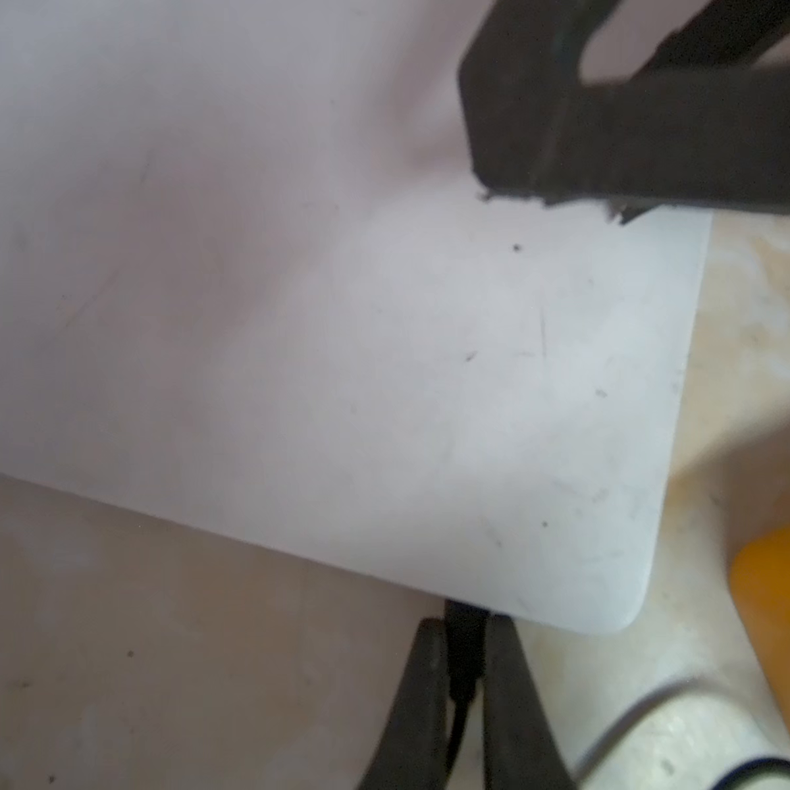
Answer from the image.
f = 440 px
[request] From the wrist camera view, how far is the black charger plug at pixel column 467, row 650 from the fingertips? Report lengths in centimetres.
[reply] Estimated at 0.4 cm.
